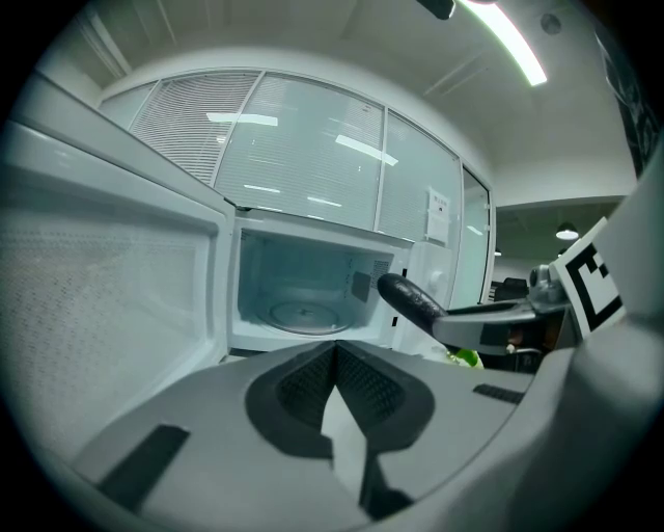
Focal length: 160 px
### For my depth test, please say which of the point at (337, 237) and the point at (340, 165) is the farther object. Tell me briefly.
The point at (340, 165) is the farther one.

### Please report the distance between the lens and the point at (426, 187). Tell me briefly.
I'd estimate 118.7 cm.

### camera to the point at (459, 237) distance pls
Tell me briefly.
Around 137.4 cm.

